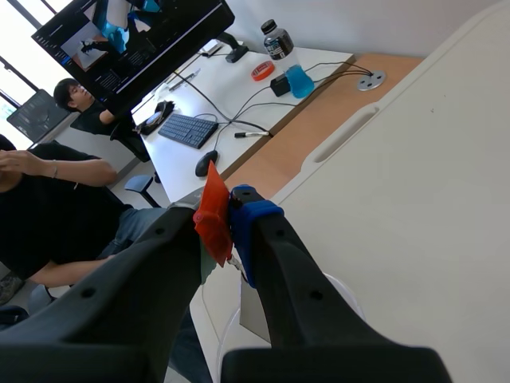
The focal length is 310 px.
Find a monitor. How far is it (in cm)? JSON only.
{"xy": [119, 47], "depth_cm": 109.4}
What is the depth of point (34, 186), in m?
1.081
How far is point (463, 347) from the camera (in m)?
0.205
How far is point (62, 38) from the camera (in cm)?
102.0
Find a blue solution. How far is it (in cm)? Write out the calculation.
Position in the image: (301, 84)
Opposite edges: (287, 69), (308, 94)
Apparent span = sqrt((308 - 287)^2 + (94 - 69)^2) = 33 px
Real span ≈ 9.2 cm
Distance = focal length * real span / apparent span = 310 * 9.2 / 33 = 86.4 cm
